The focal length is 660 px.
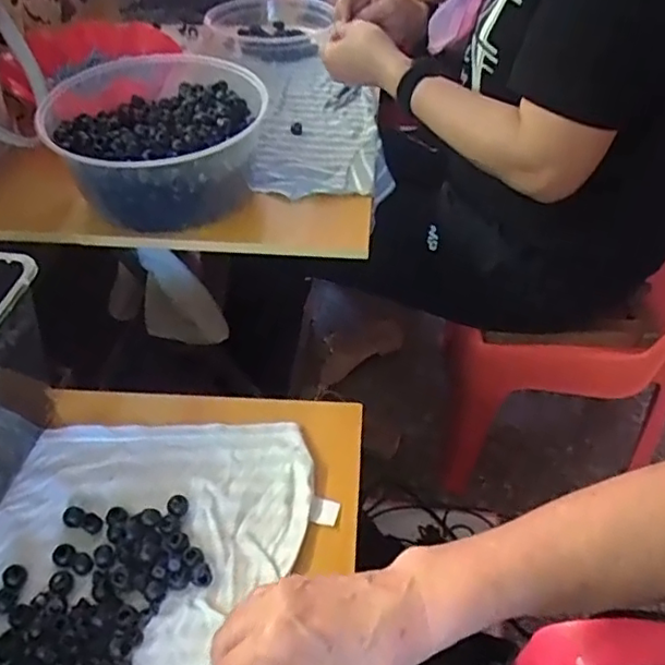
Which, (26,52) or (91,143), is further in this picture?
(26,52)

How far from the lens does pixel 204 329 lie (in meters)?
0.907

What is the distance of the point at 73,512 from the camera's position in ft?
1.596

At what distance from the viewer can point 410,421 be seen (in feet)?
3.884

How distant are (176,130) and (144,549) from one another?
1.420 ft

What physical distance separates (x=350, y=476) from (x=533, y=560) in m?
0.168

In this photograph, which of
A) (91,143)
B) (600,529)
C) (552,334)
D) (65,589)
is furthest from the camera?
(552,334)

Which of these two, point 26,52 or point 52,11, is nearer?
point 26,52

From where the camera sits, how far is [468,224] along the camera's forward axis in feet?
2.502

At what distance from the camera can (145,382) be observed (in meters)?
1.291

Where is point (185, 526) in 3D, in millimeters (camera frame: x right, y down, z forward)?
(-108, 142, 482)

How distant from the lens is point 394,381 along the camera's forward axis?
1.223 metres

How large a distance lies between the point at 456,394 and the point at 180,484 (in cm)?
78.0

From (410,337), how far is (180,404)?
0.726m

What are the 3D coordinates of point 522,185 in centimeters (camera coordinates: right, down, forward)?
(19.9, -15.3, 68.6)

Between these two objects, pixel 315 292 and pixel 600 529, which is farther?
pixel 315 292

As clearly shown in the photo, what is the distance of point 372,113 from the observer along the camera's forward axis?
0.853 m

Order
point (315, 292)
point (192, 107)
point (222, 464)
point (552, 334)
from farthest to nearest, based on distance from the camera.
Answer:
point (315, 292) > point (552, 334) > point (192, 107) > point (222, 464)

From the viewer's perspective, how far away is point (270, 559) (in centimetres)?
46.2

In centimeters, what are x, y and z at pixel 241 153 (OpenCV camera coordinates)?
(-9.4, -18.5, 67.7)

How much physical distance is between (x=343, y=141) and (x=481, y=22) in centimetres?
20.5

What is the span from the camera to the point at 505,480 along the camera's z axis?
111.4 centimetres

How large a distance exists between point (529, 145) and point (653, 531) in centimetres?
40.3
